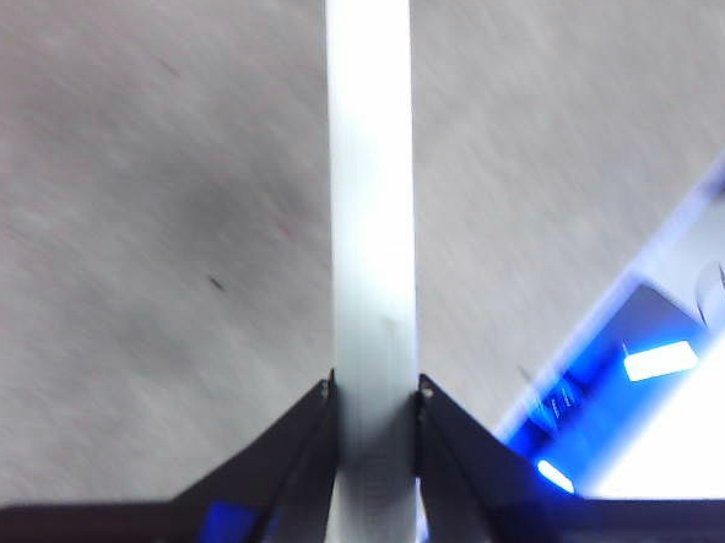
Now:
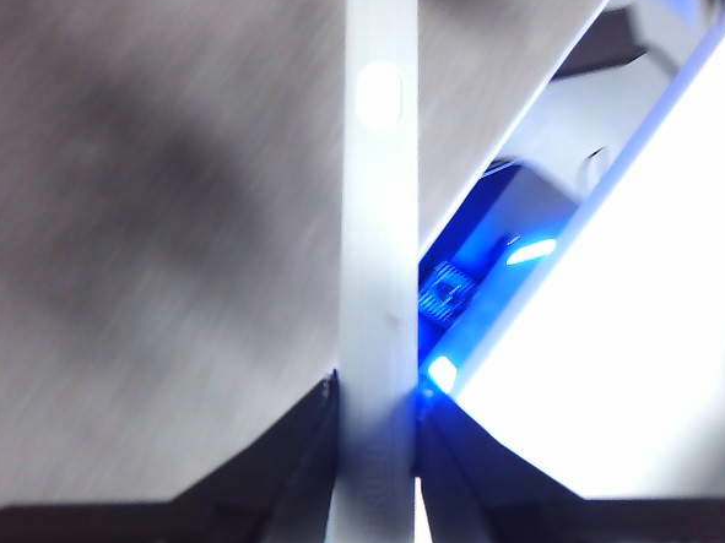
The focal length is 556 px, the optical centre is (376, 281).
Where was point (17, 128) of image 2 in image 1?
[272, 215]
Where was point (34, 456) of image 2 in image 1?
hidden
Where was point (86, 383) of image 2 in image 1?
hidden
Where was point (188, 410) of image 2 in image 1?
hidden
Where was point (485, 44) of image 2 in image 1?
[639, 164]
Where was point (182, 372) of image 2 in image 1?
hidden
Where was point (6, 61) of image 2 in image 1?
[270, 167]
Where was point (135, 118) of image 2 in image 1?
hidden
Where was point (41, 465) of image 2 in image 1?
hidden
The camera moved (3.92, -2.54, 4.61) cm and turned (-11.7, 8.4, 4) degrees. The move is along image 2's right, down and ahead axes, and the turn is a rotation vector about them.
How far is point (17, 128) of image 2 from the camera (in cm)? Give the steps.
In image 1: (272, 215)
Lens distortion: small
Corrected for the turn = (272, 215) rotated by (11.7, -8.4, -4) degrees = (168, 101)
Disparity in x = 168 − 17 = 151 px
Pixels from centre = 168 − 376 = -208 px
Depth = (focal length × move right − pixels from centre × move ahead) ÷ disparity = (556 × 3.92 − (-208) × 4.61) ÷ 151 = (2179.52 − (-958.88)) ÷ 151 = 3138.4 ÷ 151 = 20.8 cm
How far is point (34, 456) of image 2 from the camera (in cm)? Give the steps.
In image 1: hidden, so can't triangulate
Depth by eye ≈ 21.7 cm
